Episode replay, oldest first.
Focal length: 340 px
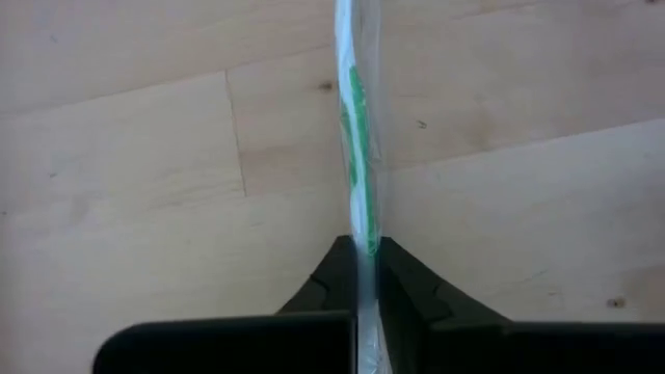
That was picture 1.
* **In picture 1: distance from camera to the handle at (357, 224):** 4.1 in
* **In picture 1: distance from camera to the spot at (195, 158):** 4.6 in
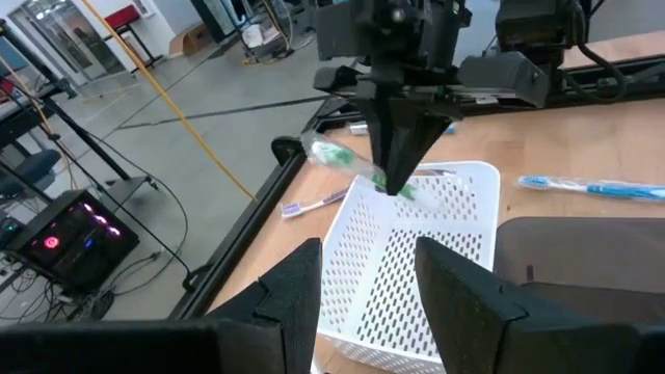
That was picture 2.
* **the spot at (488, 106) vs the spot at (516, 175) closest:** the spot at (516, 175)
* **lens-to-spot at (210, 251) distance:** 73.3 in
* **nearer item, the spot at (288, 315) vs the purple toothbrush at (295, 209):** the spot at (288, 315)
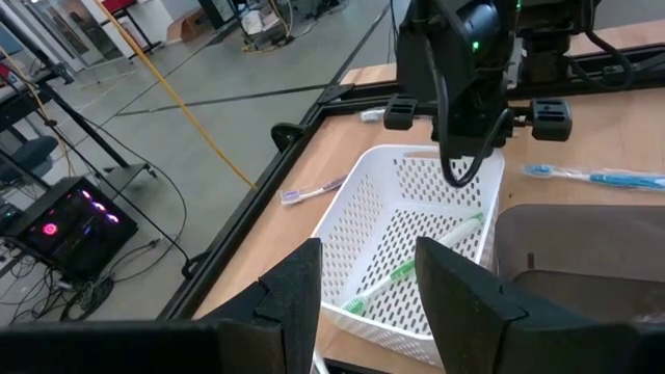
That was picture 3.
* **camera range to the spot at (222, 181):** 89.4 in
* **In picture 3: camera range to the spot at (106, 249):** 81.8 in
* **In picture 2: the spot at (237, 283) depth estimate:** 17.3 in
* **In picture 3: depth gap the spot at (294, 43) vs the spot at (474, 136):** 139.1 in
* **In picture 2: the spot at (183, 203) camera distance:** 93.8 in
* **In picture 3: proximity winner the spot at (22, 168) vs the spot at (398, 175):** the spot at (398, 175)
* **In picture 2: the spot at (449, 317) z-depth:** 3.2 in
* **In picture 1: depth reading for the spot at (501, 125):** 4.3 in
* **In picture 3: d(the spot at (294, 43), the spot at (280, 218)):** 148.5 in
